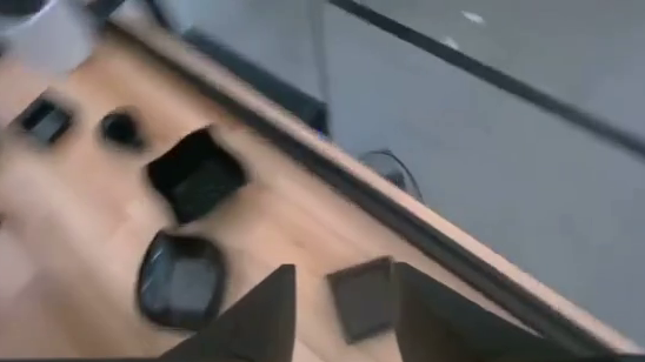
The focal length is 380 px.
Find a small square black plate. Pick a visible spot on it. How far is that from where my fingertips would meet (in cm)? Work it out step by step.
Where the fingertips would meet: pixel (347, 280), depth ≈ 10.9 cm
Small square black plate: pixel (361, 283), depth ≈ 34.5 cm
Ahead = object depth − fingertip depth = 34.5 − 10.9 = 23.6 cm
Right of the fingertips ≈ 3.6 cm
Down from the fingertips ≈ 4.4 cm
Straight-line distance = √(ahead² + right² + down²) = √(23.6² + 3.6² + 4.4²) = 24.3 cm
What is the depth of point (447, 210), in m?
1.261
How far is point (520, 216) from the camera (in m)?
1.233
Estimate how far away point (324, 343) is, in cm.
33.2
